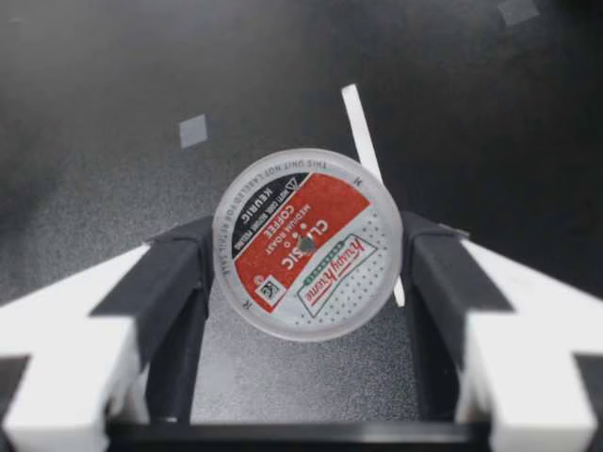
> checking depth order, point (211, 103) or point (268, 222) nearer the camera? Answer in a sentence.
Point (268, 222) is nearer.
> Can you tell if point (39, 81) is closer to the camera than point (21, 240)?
No
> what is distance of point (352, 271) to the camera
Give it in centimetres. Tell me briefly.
Depth: 11.6 centimeters.
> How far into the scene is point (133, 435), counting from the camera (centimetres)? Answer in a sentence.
Point (133, 435) sits about 6.3 centimeters away.
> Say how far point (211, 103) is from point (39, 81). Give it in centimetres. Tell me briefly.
Around 16.8 centimeters, point to point.
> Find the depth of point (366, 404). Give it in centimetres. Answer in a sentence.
The camera is 28.5 centimeters from point (366, 404).
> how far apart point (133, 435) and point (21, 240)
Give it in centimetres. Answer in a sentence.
That's roughly 38.0 centimeters.
